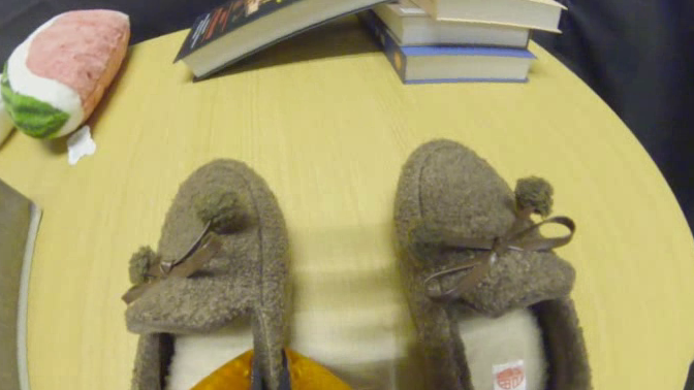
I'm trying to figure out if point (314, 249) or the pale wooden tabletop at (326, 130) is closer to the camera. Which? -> Point (314, 249) is the nearer one.
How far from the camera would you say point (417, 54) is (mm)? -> Close to 297 mm.
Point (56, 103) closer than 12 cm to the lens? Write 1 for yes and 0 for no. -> 0
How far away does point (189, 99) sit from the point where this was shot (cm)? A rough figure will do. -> 32 cm from the camera.
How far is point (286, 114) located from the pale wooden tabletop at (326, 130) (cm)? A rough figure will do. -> Roughly 5 cm in a straight line.
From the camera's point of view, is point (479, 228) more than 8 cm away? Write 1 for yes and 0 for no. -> 1
